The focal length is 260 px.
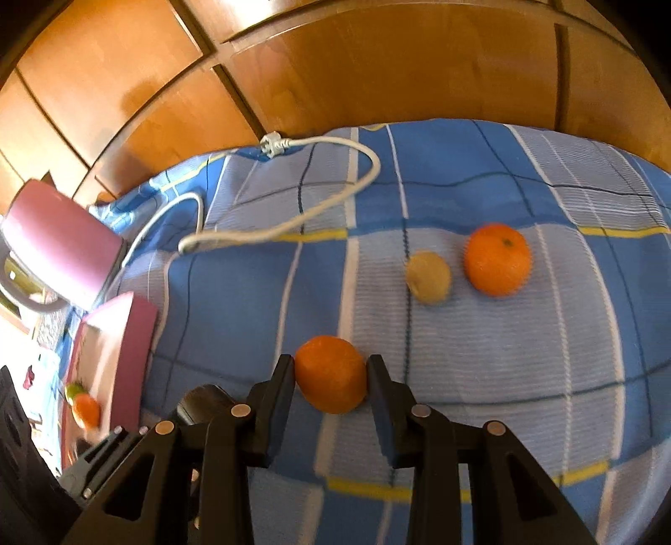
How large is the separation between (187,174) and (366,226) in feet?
1.004

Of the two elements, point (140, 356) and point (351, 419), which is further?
point (140, 356)

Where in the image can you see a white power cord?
[294, 222]

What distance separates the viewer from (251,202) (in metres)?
0.215

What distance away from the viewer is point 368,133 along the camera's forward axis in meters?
0.225

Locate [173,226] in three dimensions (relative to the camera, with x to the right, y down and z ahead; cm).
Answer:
(-19.0, -8.1, 26.6)

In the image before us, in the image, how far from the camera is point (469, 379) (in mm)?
108

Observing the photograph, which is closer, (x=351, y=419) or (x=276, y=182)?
(x=351, y=419)

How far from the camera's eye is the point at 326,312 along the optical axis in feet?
0.504

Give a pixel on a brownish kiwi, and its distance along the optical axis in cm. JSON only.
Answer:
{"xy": [429, 278], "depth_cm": 12.4}

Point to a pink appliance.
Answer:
(59, 247)

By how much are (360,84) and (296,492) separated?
0.345 metres

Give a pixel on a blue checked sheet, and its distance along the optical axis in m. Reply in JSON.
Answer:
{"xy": [482, 361], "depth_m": 0.110}

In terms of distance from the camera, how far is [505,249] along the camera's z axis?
10.3 cm

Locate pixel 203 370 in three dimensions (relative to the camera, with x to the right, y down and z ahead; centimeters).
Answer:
(-9.0, 5.5, 16.1)

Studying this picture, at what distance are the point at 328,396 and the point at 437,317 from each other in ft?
0.230

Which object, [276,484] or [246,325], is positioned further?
[246,325]

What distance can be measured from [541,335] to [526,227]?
0.235 ft

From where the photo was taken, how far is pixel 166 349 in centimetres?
18.2

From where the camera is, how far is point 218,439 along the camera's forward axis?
62 millimetres

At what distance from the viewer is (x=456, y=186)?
161 mm
